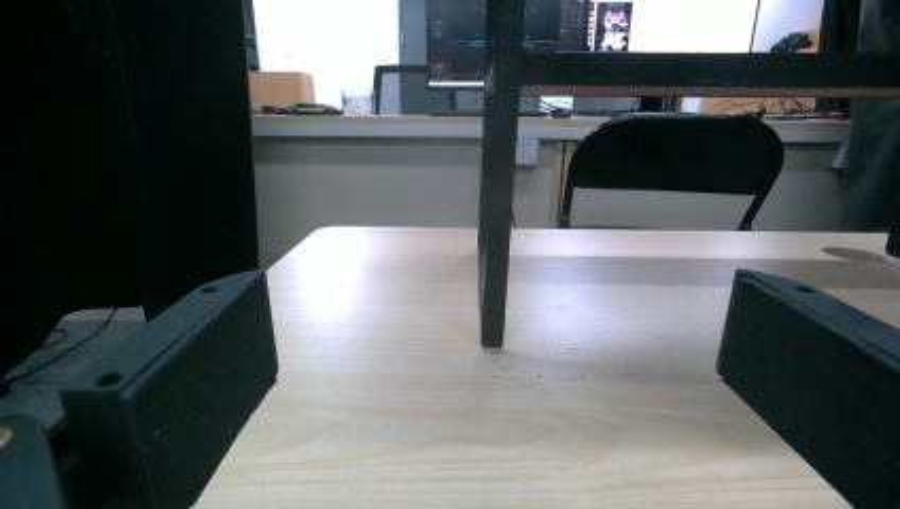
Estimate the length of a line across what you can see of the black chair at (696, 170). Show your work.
Actual size ≈ 44.2 cm
Opposite edges: (570, 168), (781, 173)
Apparent size = √((781 − 570)² + (173 − 168)²) = 211 px
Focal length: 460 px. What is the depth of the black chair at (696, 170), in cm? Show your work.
Distance = focal length × actual size ÷ apparent size = 460 × 44.2 ÷ 211 = 96.4 cm
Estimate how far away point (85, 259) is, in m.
1.17
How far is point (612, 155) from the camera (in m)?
0.98
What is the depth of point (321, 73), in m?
3.50
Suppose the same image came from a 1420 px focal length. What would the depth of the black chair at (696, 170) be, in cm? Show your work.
Distance = focal length × actual size ÷ apparent size = 1420 × 44.2 ÷ 211 = 297.5 cm
